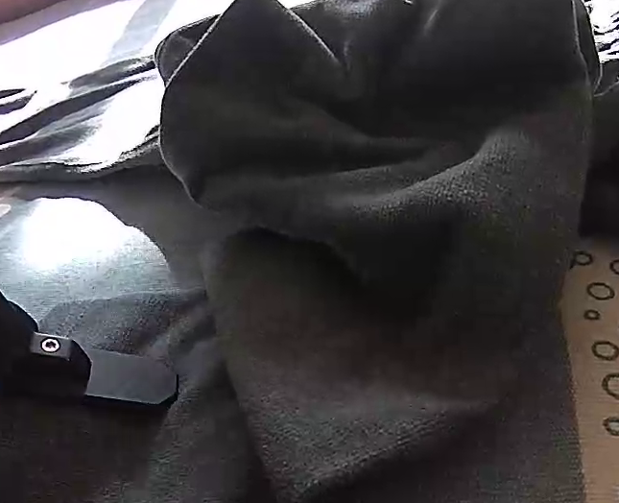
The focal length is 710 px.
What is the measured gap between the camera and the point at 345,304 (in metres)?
0.200

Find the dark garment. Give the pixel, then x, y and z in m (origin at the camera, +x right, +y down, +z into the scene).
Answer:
[386,251], at (0.020, 0.000, 0.191)

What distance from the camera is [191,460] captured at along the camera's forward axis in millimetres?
183

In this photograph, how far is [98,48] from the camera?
25.48 inches

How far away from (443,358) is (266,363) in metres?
0.047

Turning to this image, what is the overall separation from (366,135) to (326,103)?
0.062 feet

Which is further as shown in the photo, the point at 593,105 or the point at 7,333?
the point at 593,105

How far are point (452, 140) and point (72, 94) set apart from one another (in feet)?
1.313

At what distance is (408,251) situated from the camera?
0.189 m

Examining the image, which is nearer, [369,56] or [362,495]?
[362,495]

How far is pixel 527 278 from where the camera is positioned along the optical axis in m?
0.183

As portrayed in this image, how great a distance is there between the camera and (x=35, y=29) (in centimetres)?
87.4

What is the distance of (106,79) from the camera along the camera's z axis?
0.531 metres

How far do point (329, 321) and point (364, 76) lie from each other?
8.3 centimetres

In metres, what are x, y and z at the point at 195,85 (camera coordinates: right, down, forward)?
(-0.036, -0.056, 0.232)

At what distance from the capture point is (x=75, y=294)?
27.4cm

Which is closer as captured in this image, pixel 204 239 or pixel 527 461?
pixel 527 461

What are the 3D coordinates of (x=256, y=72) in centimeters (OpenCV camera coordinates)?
(-1.6, -6.0, 23.3)
